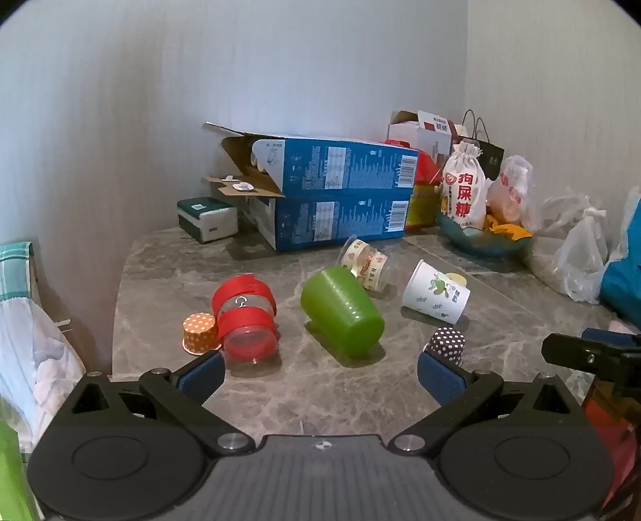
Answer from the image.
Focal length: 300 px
1. By how much does the camera's distance to the cloth bag near <464, 190> exceed its distance to the green cup near <341, 311>, in meters? Number only.
0.240
2. the camera and the spot at pixel <545, 269> less than 0.82 m apart?
Yes
3. Which of the spot at pixel <500, 181> and the grey marble table near <321, 393> is the camera farther from?
spot at pixel <500, 181>
4. whether the spot at pixel <170, 390> is farther from the viewer than the small white box near <208, 221>
No
5. How far away from the viewer does the white printed paper cup near <437, 297> sit, in meters? Number only.
0.336
6. Camera distance of the purple dotted cup near <447, 345>, in meters? Number only.
0.298
